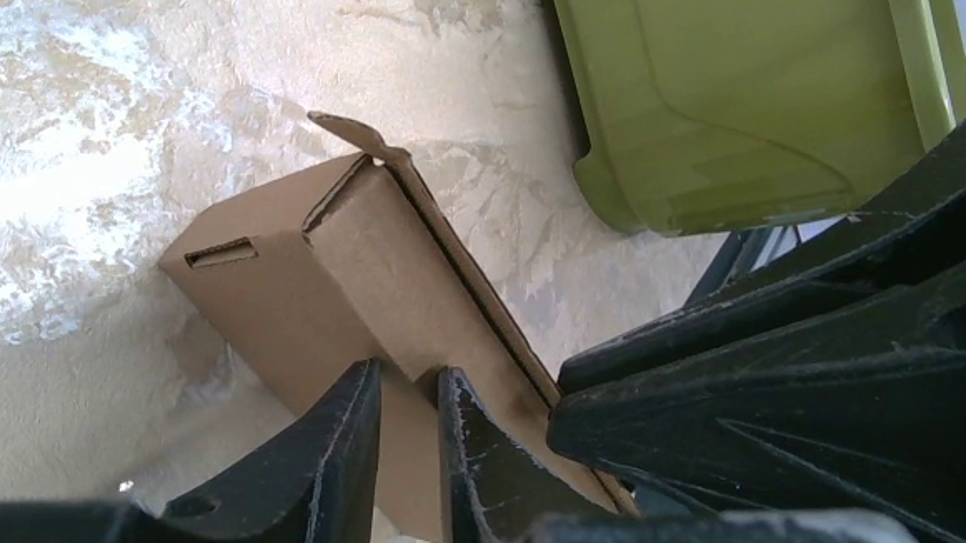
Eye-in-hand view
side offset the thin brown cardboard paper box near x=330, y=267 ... left by 15 mm
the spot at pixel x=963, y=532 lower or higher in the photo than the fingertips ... lower
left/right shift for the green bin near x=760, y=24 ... right by 145 mm
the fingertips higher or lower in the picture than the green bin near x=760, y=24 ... lower
